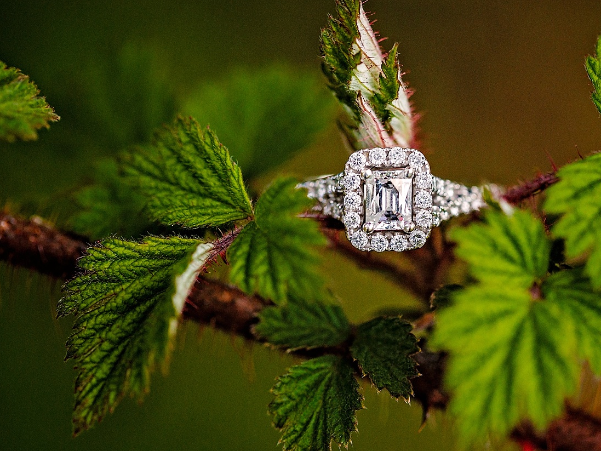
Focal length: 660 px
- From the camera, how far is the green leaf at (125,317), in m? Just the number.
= 0.06
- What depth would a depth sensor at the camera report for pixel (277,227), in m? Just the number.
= 0.06
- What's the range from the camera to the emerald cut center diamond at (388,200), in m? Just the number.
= 0.07
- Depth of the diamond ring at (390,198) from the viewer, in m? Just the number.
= 0.07
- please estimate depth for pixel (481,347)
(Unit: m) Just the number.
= 0.05
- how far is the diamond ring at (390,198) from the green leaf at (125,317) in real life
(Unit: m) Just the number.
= 0.03
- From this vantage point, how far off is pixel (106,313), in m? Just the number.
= 0.06
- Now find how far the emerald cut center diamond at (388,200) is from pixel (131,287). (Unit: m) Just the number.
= 0.03
